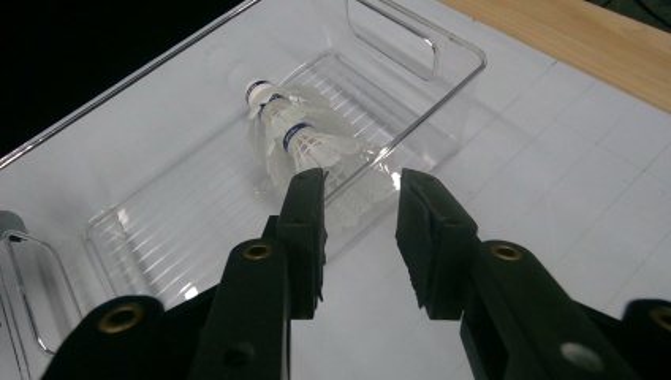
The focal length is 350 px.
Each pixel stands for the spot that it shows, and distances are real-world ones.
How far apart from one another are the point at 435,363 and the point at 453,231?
14.2cm

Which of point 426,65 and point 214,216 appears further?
point 426,65

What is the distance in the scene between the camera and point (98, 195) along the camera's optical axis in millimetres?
277

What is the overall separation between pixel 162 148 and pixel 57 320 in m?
0.143

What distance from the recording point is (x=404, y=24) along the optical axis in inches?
11.94

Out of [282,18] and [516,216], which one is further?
[282,18]

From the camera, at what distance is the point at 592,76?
0.841 ft

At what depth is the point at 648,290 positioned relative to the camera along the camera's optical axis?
0.608 ft

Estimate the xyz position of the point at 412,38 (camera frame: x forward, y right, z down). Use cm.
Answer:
(30.2, 6.8, -13.3)

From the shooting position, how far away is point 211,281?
0.227 meters

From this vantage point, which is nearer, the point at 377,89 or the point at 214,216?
the point at 214,216

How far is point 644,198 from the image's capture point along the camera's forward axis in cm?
20.8

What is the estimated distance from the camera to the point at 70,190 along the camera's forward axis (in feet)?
0.934

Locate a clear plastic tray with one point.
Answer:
(442, 48)

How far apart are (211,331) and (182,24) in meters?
0.406

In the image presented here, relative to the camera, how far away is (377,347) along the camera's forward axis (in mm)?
193

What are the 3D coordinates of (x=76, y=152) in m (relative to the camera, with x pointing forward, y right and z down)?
(0.305, -0.231, -0.033)

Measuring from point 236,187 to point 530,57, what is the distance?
253 mm
